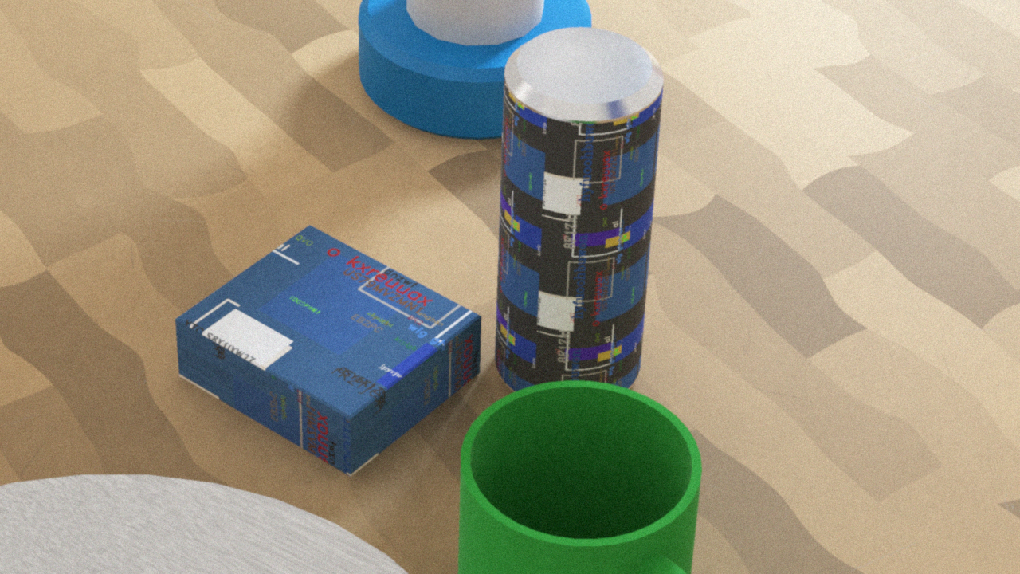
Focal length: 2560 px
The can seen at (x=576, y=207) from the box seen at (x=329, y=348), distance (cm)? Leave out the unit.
11
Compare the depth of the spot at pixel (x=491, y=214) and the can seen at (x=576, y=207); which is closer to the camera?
can seen at (x=576, y=207)
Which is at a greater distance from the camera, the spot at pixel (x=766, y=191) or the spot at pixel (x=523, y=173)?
spot at pixel (x=766, y=191)
